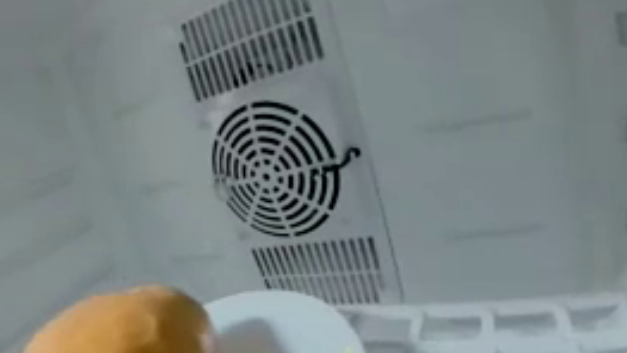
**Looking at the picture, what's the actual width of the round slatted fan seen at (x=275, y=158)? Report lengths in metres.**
I'd put it at 0.076m.

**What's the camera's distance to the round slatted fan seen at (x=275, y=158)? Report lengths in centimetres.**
Its depth is about 18.8cm.

